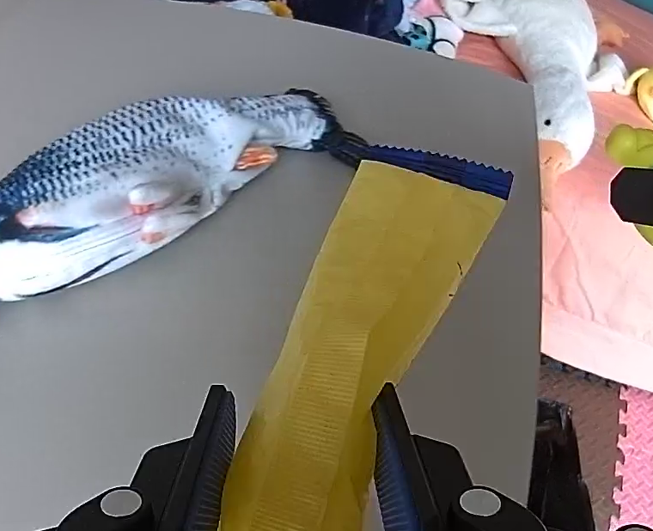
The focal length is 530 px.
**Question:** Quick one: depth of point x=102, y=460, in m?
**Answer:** about 0.190 metres

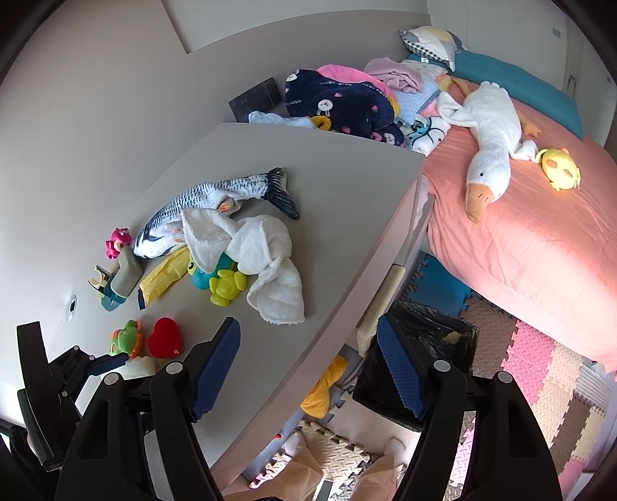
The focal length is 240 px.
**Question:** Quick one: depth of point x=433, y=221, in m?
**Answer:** about 0.701 metres

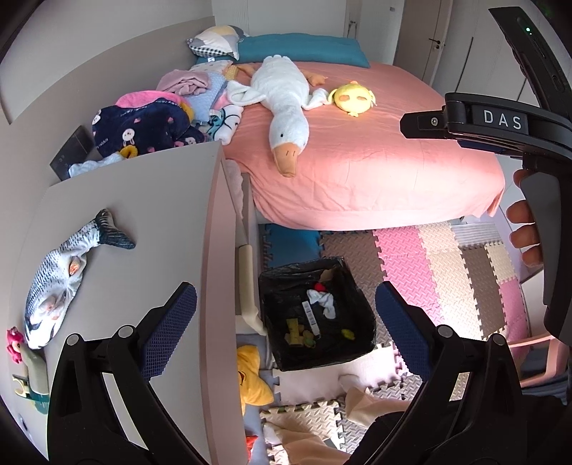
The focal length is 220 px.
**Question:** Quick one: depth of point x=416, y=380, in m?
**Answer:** about 0.687 metres

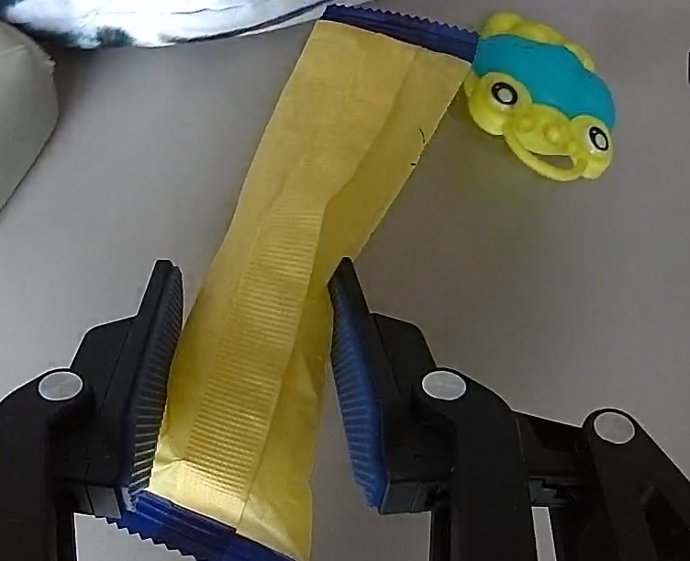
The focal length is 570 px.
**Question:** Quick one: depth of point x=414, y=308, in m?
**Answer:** about 0.158 metres

